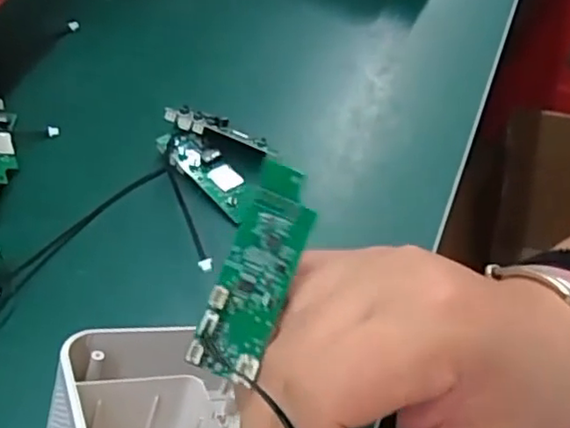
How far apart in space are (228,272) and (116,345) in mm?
66

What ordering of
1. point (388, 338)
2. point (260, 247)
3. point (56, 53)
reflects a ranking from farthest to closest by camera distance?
1. point (56, 53)
2. point (260, 247)
3. point (388, 338)

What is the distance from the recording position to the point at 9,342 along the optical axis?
1.011ft

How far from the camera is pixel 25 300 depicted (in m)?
0.316

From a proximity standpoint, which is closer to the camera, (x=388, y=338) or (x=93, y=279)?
(x=388, y=338)

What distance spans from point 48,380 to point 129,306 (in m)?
0.055

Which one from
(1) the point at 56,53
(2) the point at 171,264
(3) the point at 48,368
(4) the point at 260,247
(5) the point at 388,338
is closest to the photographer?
(5) the point at 388,338

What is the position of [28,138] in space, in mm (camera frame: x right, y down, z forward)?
(-152, -45, 367)

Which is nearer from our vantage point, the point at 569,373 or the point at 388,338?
the point at 388,338

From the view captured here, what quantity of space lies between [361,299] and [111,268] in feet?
0.608

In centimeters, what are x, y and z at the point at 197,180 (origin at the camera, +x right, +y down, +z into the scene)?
(-4.9, -1.9, 35.3)

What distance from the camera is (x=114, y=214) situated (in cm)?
34.5

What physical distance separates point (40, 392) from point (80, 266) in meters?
0.066

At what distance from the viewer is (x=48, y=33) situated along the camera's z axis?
41.3 cm

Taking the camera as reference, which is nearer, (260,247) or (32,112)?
(260,247)

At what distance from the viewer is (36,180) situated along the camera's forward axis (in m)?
0.356

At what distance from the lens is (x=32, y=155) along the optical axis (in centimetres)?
36.3

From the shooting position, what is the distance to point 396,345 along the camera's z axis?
0.179 metres

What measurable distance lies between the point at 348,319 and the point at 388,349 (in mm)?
17

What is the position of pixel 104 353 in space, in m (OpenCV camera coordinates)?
(-0.068, 0.052, 0.236)

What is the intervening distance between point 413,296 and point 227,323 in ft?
0.190

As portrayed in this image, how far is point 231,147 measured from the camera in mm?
358

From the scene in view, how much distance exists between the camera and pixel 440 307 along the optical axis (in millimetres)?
183
